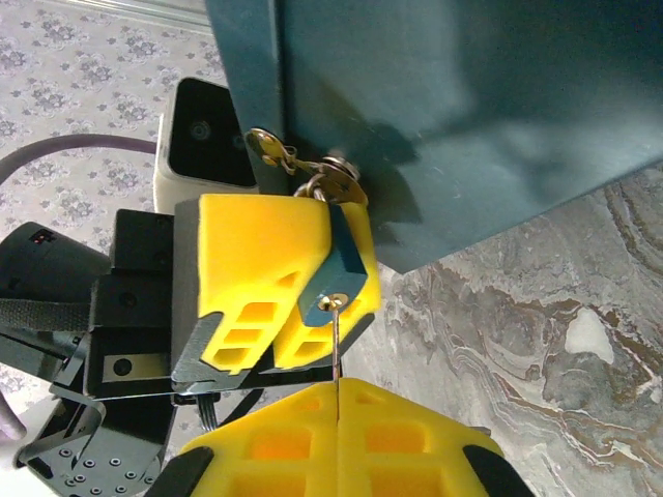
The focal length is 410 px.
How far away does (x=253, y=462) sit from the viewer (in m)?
0.060

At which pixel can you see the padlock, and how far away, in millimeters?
[340,271], 96 millimeters

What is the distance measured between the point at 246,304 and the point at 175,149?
0.089 metres

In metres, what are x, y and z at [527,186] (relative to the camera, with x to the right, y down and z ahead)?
(0.034, -0.011, 0.070)

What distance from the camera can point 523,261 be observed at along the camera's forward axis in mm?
184

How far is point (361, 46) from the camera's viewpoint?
0.062 metres

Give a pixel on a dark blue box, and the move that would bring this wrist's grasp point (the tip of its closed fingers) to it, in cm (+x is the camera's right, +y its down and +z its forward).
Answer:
(466,114), offset (2.0, -5.7, -3.0)

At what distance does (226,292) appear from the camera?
101 millimetres

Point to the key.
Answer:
[336,347]

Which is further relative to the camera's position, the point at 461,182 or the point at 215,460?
the point at 461,182

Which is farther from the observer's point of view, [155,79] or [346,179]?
[155,79]

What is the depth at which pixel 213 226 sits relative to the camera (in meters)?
0.106

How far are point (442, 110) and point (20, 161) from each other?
19.5 centimetres

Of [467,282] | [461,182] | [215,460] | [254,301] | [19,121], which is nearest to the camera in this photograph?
[215,460]

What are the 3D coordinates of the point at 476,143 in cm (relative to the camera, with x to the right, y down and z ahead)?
(2.4, -1.8, 6.8)

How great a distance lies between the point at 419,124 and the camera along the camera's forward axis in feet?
0.240

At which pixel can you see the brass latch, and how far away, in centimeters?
(271, 150), 11.0 centimeters

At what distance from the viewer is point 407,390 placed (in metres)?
0.296

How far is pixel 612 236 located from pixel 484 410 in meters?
0.108

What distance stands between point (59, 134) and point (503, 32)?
79.2cm

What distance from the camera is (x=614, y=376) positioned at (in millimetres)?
132
